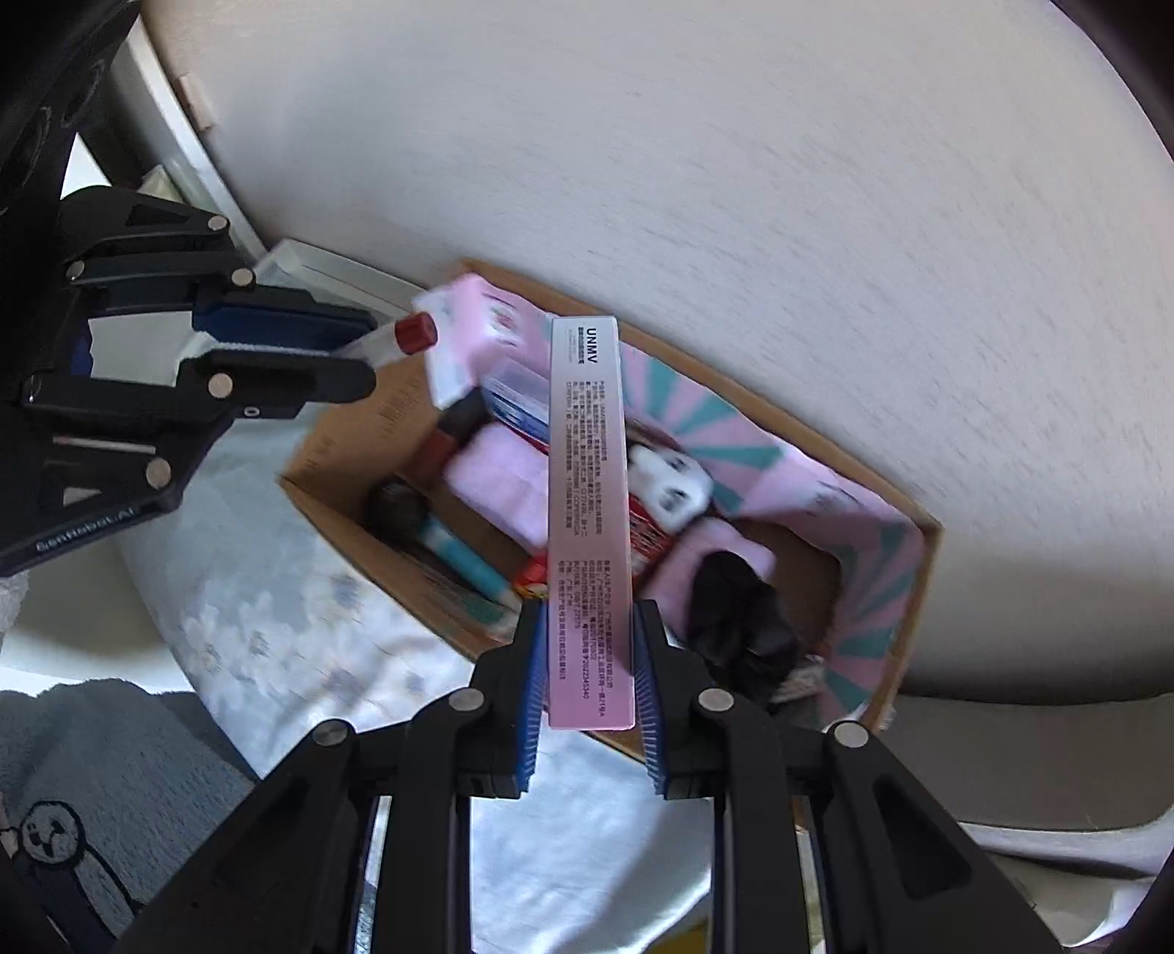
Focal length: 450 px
<question>Is less or more of the box at (365, 442) found on the photo's right half than on its left half?
(A) less
(B) more</question>
<answer>A</answer>
<question>Suppose someone pokes the box at (365, 442) so it slides right in the picture; does it go toward the centre or away from the centre of the frame?
(A) toward the centre
(B) away from the centre</question>
<answer>A</answer>
